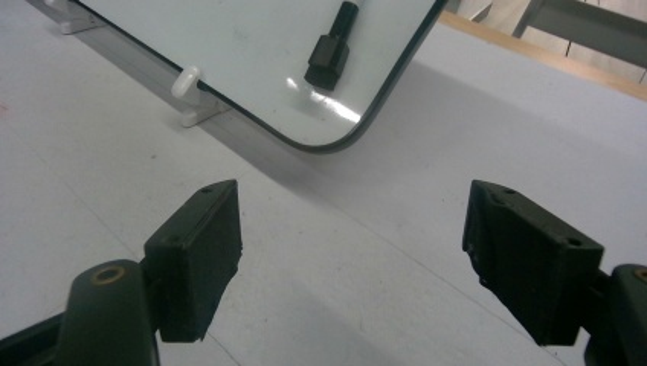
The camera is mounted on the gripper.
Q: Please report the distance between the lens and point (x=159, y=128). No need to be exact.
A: about 22 cm
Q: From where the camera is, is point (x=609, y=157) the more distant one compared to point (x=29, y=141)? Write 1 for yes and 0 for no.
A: 1
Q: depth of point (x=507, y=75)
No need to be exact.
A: about 32 cm
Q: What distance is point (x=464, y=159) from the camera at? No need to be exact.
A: about 23 cm
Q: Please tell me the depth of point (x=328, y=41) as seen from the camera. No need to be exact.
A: about 17 cm
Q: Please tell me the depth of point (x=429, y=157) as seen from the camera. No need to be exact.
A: about 23 cm
